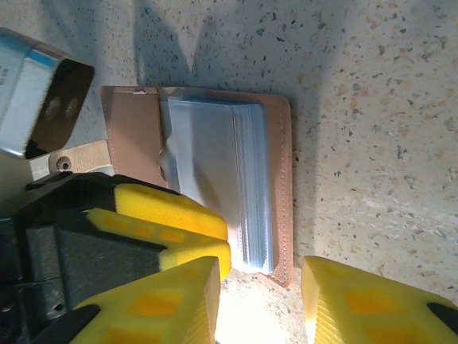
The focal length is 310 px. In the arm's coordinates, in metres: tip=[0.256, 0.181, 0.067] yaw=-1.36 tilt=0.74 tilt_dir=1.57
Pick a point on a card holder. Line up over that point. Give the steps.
Card holder: pixel (214, 173)
Spot straight below the gripper: (351, 203)
Error right in the image ≈ -0.073 m
Error up in the image ≈ -0.001 m
Image right, in the arm's axes = (cos(yaw), sin(yaw)) = (cos(-1.36), sin(-1.36)) = (0.209, -0.978)
Image up, in the arm's axes = (-sin(yaw), cos(yaw)) = (0.978, 0.209)
Move = error right · image right + error up · image up = -0.073 · (0.209, -0.978) + (-0.001) · (0.978, 0.209) = (-0.016, 0.071) m
Target = tip + move = (0.256, 0.181) + (-0.016, 0.071) = (0.240, 0.252) m
Distance to move = √((-0.016)² + 0.071²) = 0.073 m
Lined up to begin with (within 0.02 m)? 0.073 ≥ 0.02, so no
